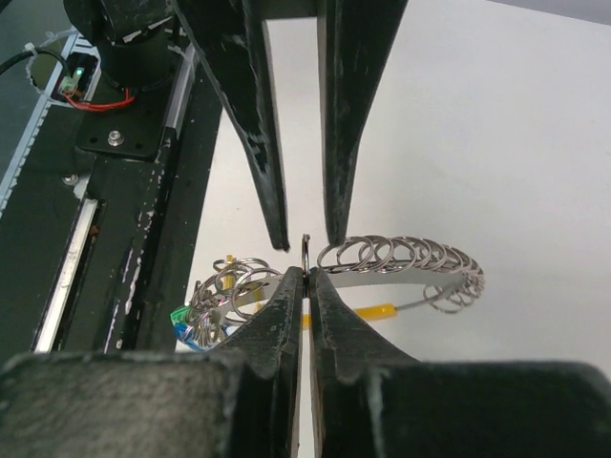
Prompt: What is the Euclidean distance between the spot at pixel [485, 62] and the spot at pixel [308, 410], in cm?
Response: about 54.8cm

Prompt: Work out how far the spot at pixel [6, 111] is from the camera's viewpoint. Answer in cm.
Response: about 37.8cm

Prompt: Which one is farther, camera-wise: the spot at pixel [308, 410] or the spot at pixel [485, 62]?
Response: the spot at pixel [485, 62]

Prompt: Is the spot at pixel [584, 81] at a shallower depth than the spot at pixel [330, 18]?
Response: no

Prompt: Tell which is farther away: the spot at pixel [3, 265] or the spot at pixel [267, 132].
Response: the spot at pixel [3, 265]

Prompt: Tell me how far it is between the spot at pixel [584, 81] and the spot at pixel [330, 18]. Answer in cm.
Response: about 58.2cm

